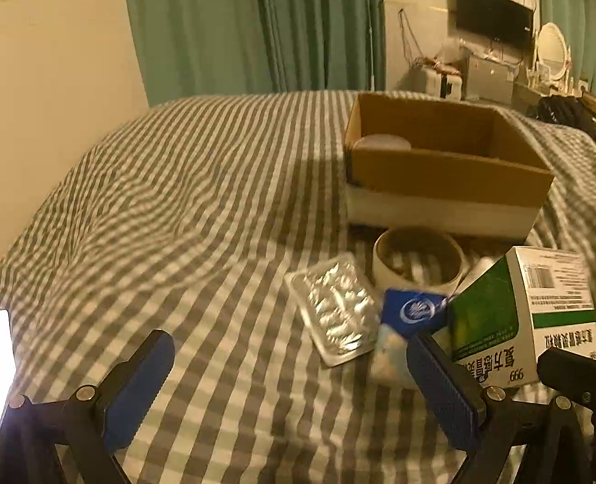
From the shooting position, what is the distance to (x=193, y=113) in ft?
1.79

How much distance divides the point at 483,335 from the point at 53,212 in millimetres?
617

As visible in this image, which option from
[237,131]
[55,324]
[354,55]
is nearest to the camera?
[55,324]

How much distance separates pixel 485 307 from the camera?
0.14 meters

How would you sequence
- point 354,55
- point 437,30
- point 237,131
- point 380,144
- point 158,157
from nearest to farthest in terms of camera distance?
point 380,144, point 158,157, point 237,131, point 437,30, point 354,55

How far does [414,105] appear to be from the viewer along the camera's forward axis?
342 mm

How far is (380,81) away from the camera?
6.420 ft

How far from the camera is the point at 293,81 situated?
209.9 cm

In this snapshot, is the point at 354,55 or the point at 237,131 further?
the point at 354,55

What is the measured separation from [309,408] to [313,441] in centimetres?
2.3

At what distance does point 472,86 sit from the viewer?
1.44m

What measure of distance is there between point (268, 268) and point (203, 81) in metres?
1.19

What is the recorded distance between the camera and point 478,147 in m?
0.35

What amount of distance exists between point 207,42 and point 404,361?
4.653 ft

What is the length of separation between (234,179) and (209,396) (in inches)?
12.64

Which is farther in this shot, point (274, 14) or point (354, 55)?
point (354, 55)

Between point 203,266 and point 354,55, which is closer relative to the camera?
point 203,266

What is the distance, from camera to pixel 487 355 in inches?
4.96

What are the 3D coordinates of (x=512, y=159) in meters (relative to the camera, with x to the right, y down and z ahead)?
(0.275, -0.109, 0.275)

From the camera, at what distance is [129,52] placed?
566 millimetres

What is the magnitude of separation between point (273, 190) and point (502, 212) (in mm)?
272

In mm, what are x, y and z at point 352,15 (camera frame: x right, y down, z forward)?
(437, -1788, 1670)

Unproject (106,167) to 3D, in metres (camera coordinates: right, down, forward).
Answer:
(-0.325, -0.130, 0.391)
